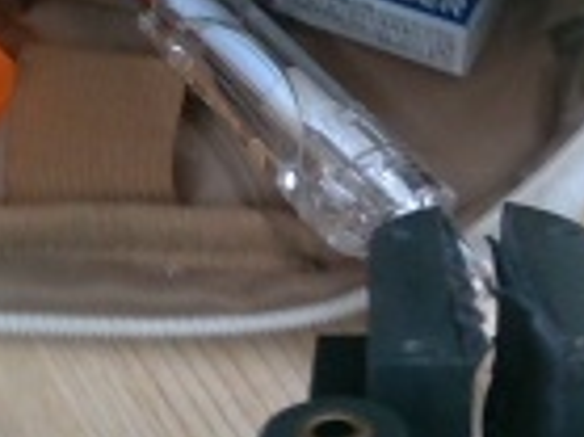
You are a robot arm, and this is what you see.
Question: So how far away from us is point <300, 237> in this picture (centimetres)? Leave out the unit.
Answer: 12.7

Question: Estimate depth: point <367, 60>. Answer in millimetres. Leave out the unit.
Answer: 135

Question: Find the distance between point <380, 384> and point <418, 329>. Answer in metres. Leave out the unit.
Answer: 0.007

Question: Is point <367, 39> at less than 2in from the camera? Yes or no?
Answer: no

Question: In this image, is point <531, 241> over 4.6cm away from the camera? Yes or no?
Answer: yes

